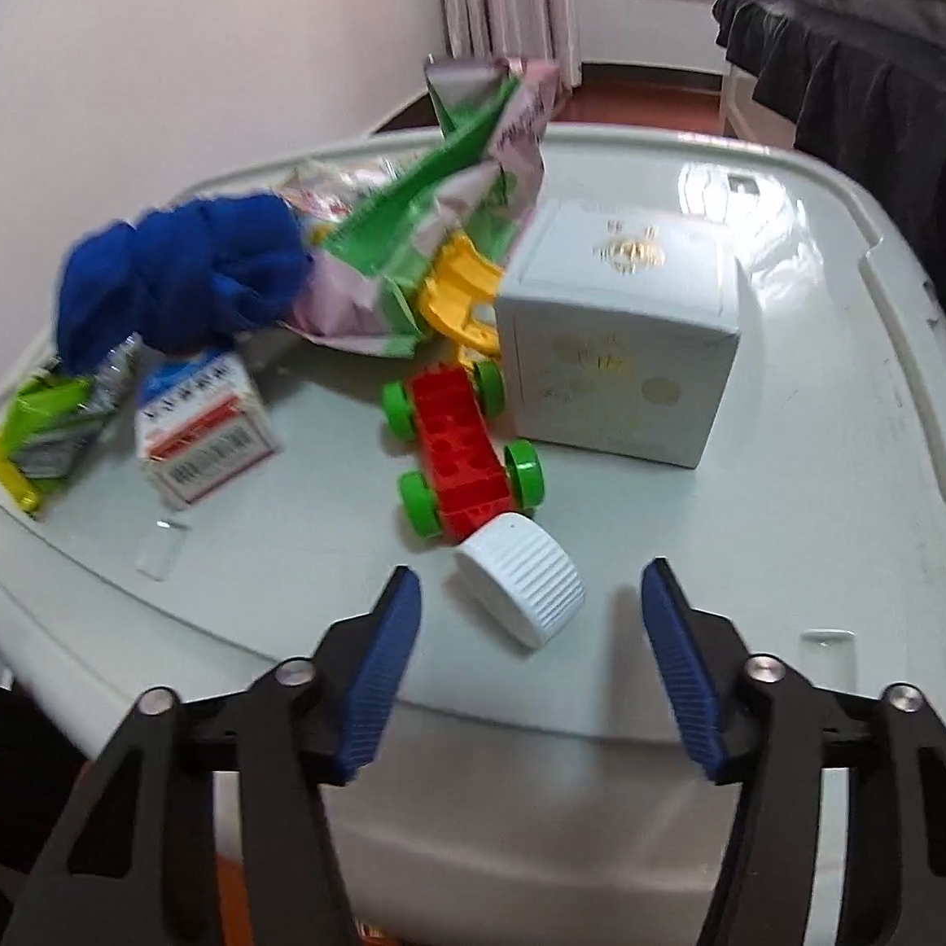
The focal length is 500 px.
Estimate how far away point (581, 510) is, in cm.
15.1
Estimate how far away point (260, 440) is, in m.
0.16
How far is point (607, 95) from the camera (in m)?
1.47
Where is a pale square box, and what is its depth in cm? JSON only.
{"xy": [619, 352], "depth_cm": 12.7}
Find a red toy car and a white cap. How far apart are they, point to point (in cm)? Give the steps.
Red toy car: at (462, 458), depth ≈ 14.3 cm
White cap: at (522, 580), depth ≈ 10.7 cm
Offset in the image plane ≈ 3.2 cm
Depth offset = 14.3 - 10.7 = 3.6 cm
Distance = √(offset in the image plane² + depth offset²) = √(3.2² + 3.6²) = 4.8 cm
